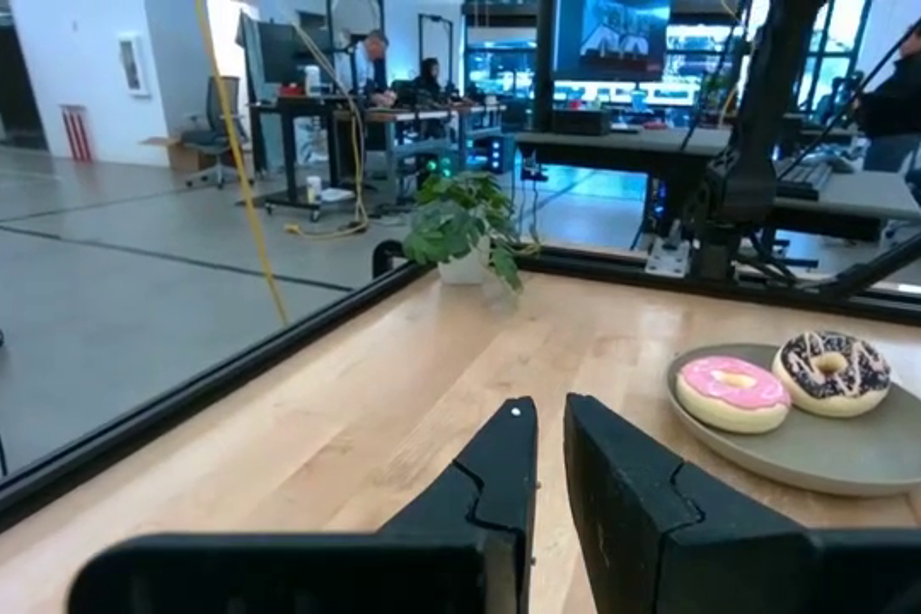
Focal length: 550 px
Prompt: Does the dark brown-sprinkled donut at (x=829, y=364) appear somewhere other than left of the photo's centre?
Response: yes

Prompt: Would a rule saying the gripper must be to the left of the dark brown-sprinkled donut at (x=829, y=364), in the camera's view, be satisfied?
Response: yes

